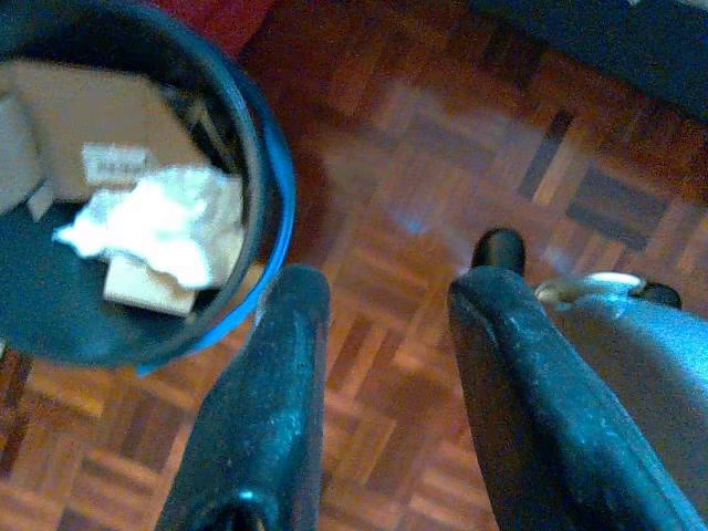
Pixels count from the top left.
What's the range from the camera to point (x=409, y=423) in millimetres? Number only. 676
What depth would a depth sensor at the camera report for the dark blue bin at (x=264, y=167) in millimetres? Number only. 365
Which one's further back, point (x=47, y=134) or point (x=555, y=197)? point (x=555, y=197)
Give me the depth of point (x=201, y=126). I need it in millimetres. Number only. 433
